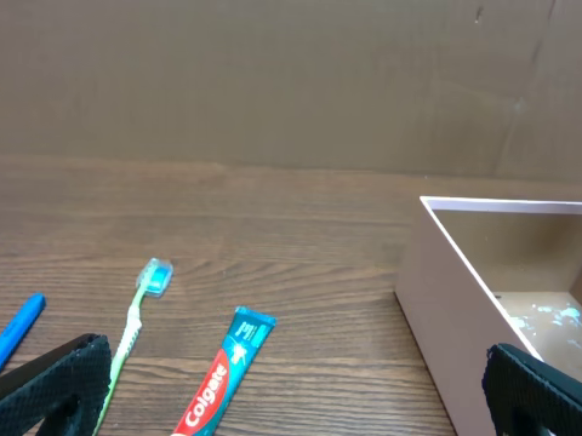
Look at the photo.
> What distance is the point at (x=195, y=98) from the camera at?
Approximately 56.0 centimetres.
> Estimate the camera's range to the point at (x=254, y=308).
Approximately 34.4 centimetres.
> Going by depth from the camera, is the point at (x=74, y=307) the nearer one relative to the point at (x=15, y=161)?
Yes.
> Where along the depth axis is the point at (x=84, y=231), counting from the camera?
Approximately 42.6 centimetres.
